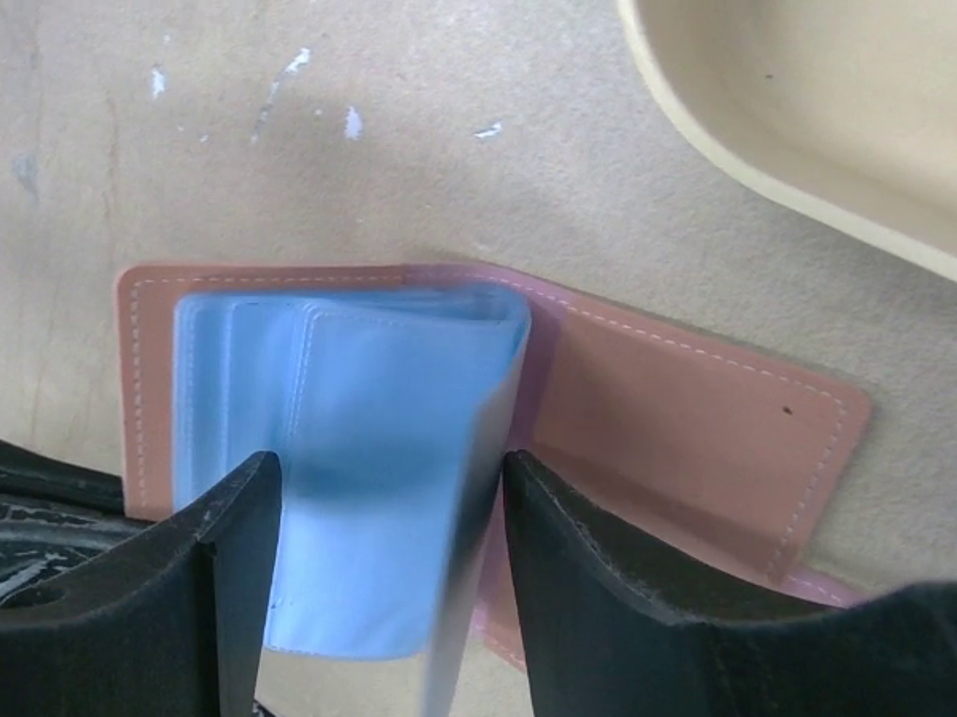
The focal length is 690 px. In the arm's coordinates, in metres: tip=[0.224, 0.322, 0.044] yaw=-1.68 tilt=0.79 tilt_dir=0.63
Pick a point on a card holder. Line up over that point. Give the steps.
Card holder: pixel (344, 381)
Where the gripper would land: (391, 464)
Error right in the picture: about -0.003 m
Error up in the picture: about 0.022 m
Picture right, in the arm's axes = (cos(yaw), sin(yaw)) = (cos(-1.68), sin(-1.68)) = (-0.109, -0.994)
Picture up, in the arm's axes = (-sin(yaw), cos(yaw)) = (0.994, -0.109)
Move = error right * picture right + error up * picture up = -0.003 * (-0.109, -0.994) + 0.022 * (0.994, -0.109) = (0.022, 0.001) m
Target = tip + move = (0.224, 0.322) + (0.022, 0.001) = (0.246, 0.323) m
Length of the move = sqrt(0.022^2 + 0.001^2) = 0.022 m
Already lined up (within 0.02 m)? 0.022 >= 0.02, so no
